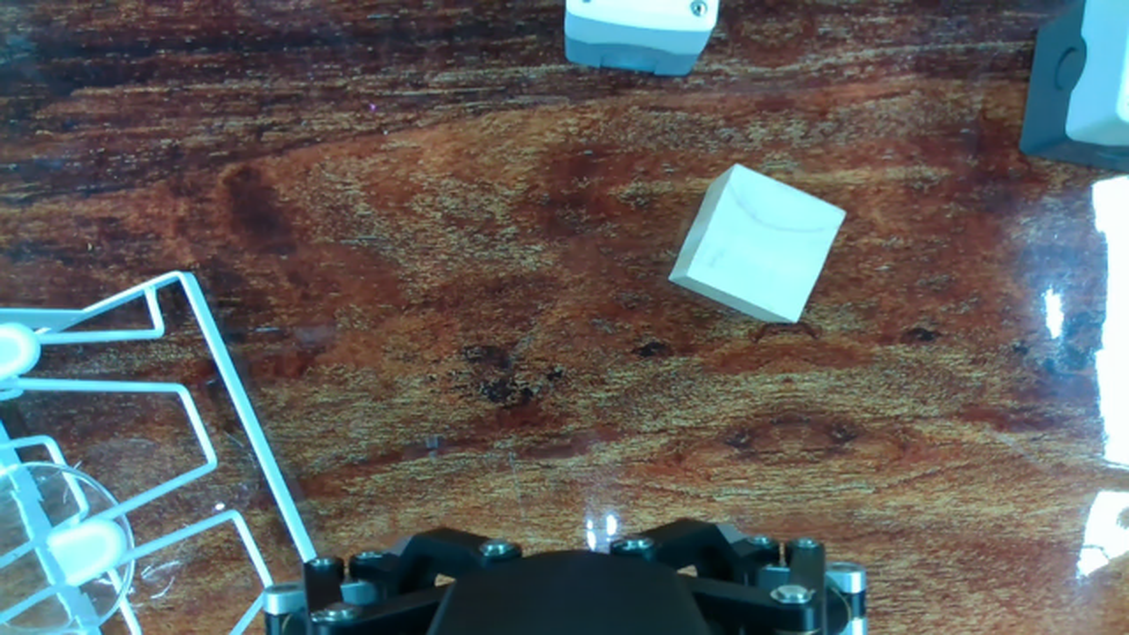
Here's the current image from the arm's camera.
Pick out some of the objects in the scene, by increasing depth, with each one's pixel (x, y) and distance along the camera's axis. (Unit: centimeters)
white wire rack: [23, 332]; 28.2 cm
white cube: [757, 246]; 38.5 cm
white and gray box: [1078, 92]; 40.3 cm

